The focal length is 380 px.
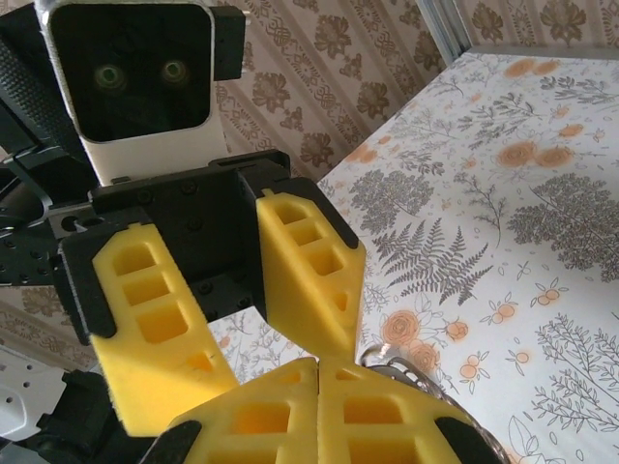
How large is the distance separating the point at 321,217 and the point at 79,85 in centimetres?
8.5

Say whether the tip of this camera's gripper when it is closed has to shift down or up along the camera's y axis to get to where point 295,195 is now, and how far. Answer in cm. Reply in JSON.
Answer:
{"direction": "up", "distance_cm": 4.9}

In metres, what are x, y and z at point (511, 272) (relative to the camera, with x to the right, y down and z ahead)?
(0.180, 0.037, 0.339)

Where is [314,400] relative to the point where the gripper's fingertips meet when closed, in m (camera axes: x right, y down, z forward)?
(-0.001, -0.004, -0.024)

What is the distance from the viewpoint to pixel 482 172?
44.1 centimetres

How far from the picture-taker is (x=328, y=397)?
0.07 meters

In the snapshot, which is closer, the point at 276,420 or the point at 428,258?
the point at 276,420

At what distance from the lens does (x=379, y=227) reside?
1.611ft

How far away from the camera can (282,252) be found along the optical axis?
0.406 feet

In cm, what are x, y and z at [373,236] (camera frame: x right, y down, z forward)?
(7.9, 0.6, 48.6)

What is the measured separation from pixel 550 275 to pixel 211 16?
324mm

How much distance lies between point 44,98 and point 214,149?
0.08 m

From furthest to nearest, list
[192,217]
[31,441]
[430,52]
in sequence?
[430,52] > [31,441] > [192,217]

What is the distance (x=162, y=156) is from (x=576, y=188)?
0.37 meters

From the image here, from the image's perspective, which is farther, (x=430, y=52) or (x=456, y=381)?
(x=430, y=52)

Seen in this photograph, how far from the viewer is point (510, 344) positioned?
0.985ft

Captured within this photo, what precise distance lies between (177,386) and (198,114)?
0.09 metres

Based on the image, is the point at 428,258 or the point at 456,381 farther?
the point at 428,258

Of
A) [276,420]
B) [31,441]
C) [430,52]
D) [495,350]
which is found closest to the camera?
[276,420]

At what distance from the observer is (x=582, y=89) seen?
428mm

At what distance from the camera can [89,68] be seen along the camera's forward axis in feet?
0.36

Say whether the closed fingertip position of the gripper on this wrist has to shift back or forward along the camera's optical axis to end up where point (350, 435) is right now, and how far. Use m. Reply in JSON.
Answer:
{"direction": "back", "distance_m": 0.034}

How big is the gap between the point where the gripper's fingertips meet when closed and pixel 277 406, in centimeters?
2.4

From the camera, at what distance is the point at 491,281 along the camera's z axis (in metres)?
0.34

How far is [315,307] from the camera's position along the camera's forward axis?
11.2 cm

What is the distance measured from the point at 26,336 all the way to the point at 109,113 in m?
0.79

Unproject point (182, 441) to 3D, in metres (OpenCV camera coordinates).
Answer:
(-0.020, 0.033, 0.058)
